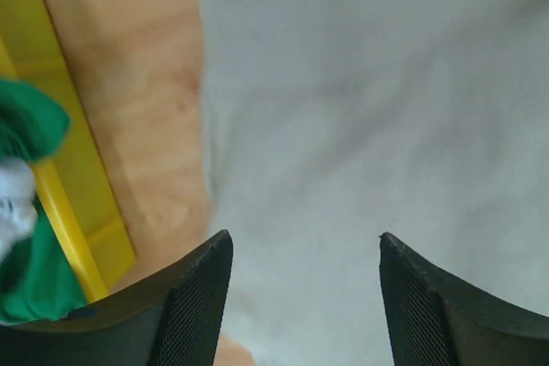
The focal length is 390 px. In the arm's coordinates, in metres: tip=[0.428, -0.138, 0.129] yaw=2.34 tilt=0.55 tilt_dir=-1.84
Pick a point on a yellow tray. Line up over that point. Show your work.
Yellow tray: at (20, 47)
Spot straight below the gripper: (357, 159)
Offset right in the image ≈ -0.202 m
Offset up in the image ≈ 0.066 m
Image right, in the arm's axes = (cos(yaw), sin(yaw)) = (cos(2.34), sin(2.34)) = (-0.696, 0.718)
Image up, in the arm's axes = (-sin(yaw), cos(yaw)) = (-0.718, -0.696)
Move = offset right × image right + offset up × image up = -0.202 × (-0.696, 0.718) + 0.066 × (-0.718, -0.696) = (0.093, -0.191) m
New position = tip + move = (0.428, -0.138) + (0.093, -0.191) = (0.521, -0.329) m
Length of the move = √(0.093² + (-0.191)²) = 0.212 m
Lined up to begin with (within 0.02 m)? 0.212 ≥ 0.02, so no
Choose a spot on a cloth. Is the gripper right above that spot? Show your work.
Cloth: at (418, 95)
Spot straight below the gripper: (357, 159)
Offset right in the image ≈ 0.033 m
Offset up in the image ≈ 0.042 m
Image right, in the arm's axes = (cos(yaw), sin(yaw)) = (cos(2.34), sin(2.34)) = (-0.696, 0.718)
Image up, in the arm's axes = (-sin(yaw), cos(yaw)) = (-0.718, -0.696)
Move = offset right × image right + offset up × image up = 0.033 × (-0.696, 0.718) + 0.042 × (-0.718, -0.696) = (-0.053, -0.006) m
New position = tip + move = (0.428, -0.138) + (-0.053, -0.006) = (0.375, -0.144) m
Length of the move = √((-0.053)² + (-0.006)²) = 0.053 m
Lined up (within 0.02 m)? 0.053 ≥ 0.02, so no
